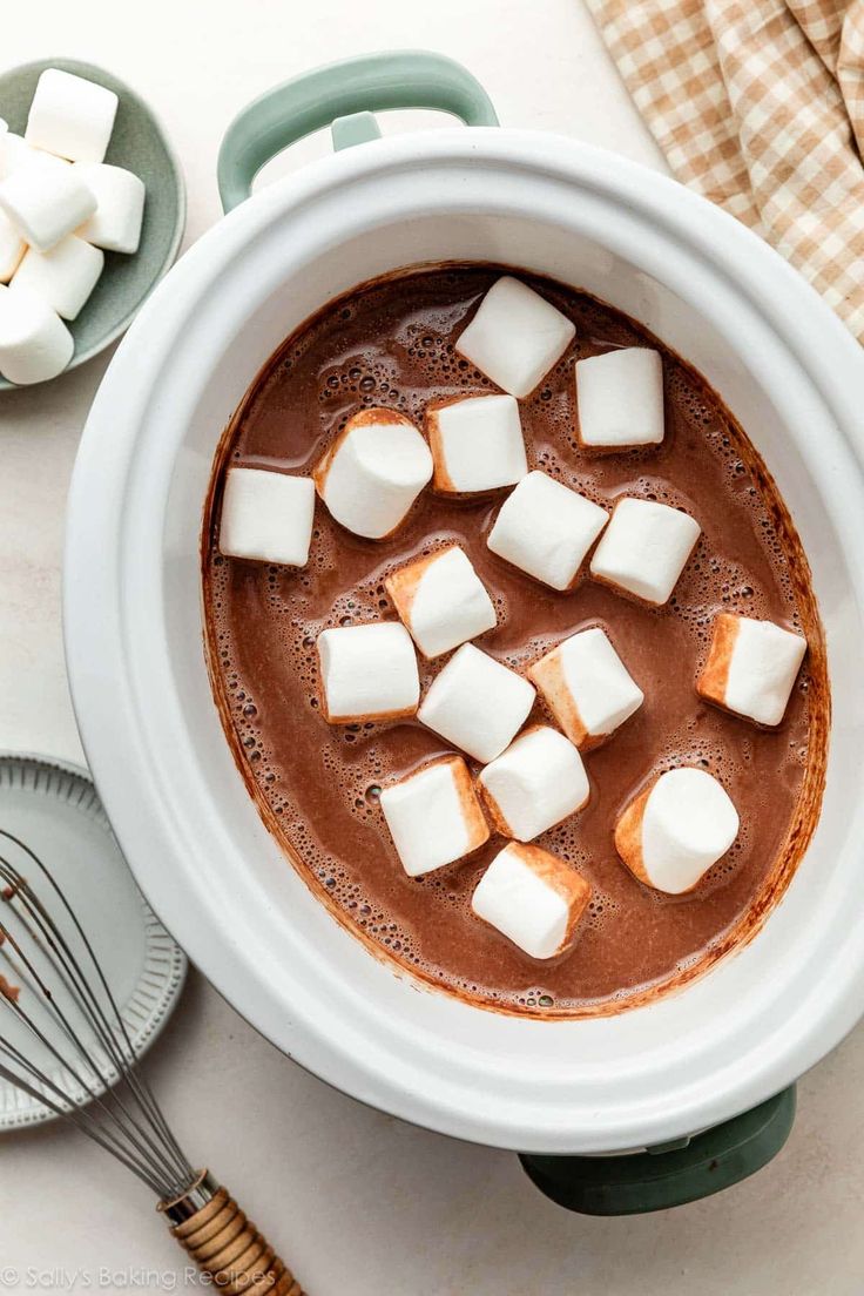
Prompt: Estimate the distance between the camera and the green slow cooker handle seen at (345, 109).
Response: 58.3 centimeters

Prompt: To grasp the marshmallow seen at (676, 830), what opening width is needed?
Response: 3.4 centimeters

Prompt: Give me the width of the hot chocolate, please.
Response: 20.5 centimeters

